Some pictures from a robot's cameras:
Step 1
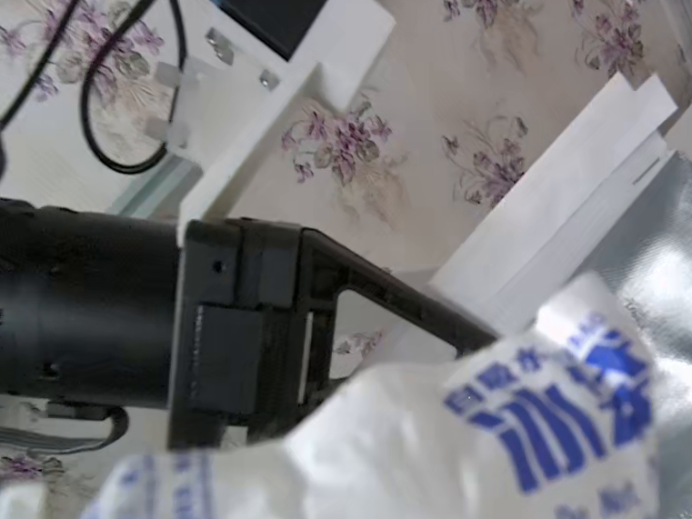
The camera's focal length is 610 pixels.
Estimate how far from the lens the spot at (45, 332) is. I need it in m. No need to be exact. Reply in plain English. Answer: 0.18 m.
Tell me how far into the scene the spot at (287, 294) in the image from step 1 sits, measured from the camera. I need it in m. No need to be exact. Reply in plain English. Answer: Approximately 0.16 m.
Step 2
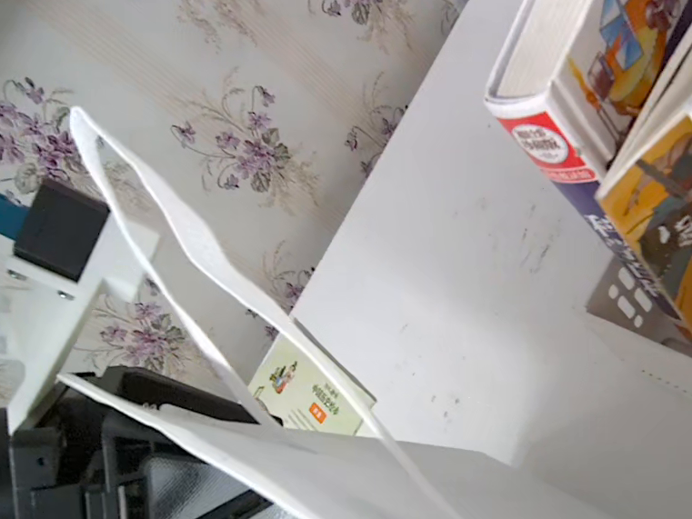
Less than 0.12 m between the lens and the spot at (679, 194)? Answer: No
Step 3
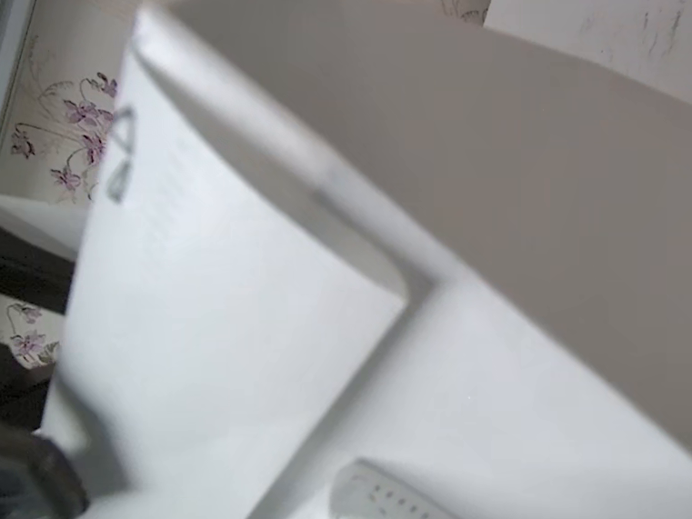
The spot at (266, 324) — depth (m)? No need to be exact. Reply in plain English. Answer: Depth: 0.08 m.
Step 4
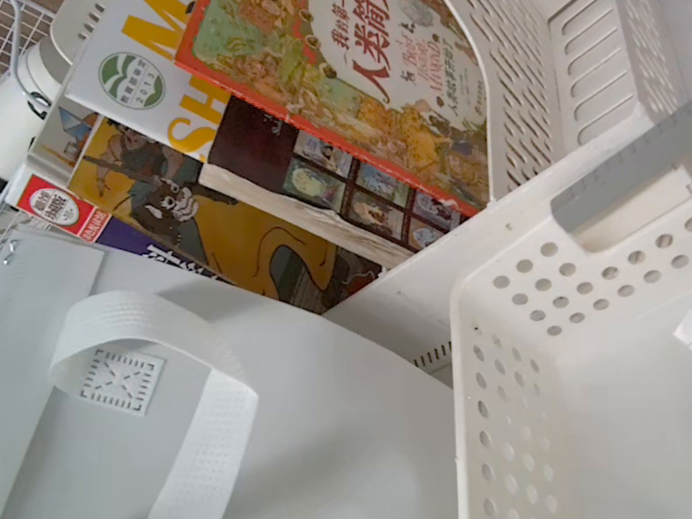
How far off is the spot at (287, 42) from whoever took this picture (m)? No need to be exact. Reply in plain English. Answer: Close to 0.36 m.
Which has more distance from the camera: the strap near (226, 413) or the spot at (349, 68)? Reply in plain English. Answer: The spot at (349, 68) lies farther out.
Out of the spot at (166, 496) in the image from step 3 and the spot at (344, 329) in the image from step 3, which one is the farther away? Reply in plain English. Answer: I think the spot at (166, 496) in the image from step 3.
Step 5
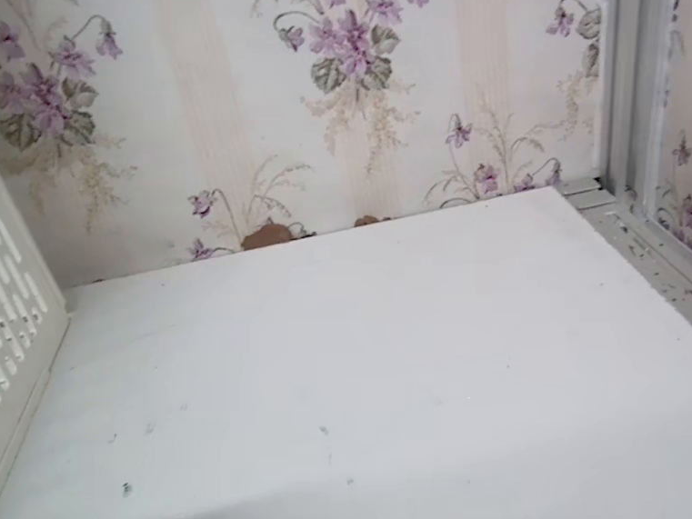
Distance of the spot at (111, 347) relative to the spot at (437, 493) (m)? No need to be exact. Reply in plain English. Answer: Estimated: 0.24 m.
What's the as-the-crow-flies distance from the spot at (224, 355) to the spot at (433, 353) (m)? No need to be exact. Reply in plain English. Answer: Straight line: 0.12 m.
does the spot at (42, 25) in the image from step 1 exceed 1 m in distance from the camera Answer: No
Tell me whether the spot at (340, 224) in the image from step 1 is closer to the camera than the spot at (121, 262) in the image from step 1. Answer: No
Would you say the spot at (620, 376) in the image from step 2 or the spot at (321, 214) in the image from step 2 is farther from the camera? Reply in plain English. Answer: The spot at (321, 214) in the image from step 2 is further away.
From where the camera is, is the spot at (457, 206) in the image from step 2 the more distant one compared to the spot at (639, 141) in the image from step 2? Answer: Yes
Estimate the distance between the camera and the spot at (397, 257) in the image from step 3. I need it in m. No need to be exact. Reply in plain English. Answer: Estimated at 0.07 m.
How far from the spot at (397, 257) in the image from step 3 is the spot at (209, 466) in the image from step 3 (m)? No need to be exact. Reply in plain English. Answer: I'd say 0.04 m.
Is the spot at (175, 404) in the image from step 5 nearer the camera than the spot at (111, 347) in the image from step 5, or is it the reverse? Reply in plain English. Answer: I'd say the spot at (175, 404) in the image from step 5.
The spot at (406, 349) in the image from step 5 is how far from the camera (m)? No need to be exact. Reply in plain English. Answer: It's about 0.34 m away.
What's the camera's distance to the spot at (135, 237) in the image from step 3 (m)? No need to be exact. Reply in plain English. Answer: 0.08 m or so.
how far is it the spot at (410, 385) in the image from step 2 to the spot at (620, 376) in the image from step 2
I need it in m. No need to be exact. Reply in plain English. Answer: About 0.20 m apart.
